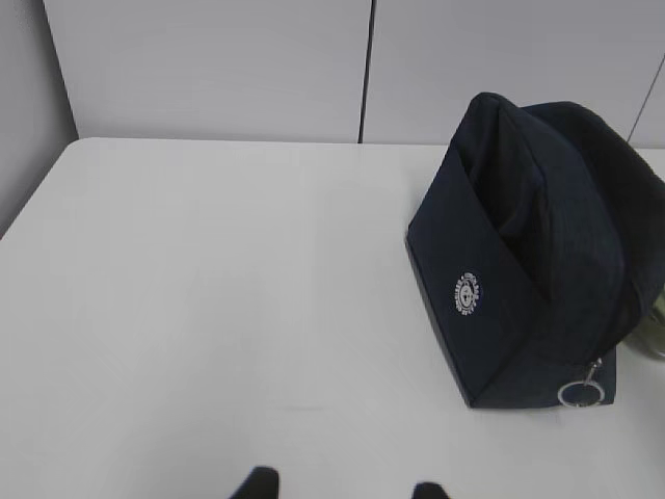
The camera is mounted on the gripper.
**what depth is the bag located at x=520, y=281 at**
0.343 m

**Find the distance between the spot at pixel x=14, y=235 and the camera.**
0.469 m

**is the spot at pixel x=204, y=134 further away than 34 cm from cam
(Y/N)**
Y

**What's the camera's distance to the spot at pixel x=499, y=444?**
0.360 m

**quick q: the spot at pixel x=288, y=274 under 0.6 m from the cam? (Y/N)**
Y

